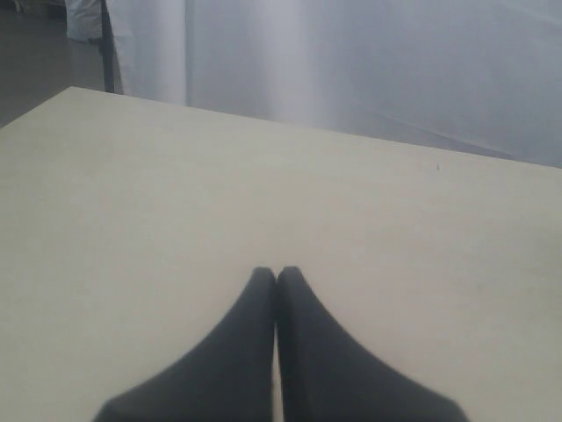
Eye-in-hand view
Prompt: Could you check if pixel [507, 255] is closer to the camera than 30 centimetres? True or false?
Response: false

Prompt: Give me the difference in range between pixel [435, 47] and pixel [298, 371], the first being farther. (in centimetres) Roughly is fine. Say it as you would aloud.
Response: eighty-four centimetres

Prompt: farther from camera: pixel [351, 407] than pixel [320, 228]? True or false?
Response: false

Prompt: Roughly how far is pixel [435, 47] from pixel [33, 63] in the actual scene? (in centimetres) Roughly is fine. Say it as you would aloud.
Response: two hundred sixty centimetres

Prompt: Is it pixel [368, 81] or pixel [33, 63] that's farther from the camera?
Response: pixel [33, 63]

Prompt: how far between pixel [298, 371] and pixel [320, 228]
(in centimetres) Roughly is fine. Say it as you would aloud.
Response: forty centimetres

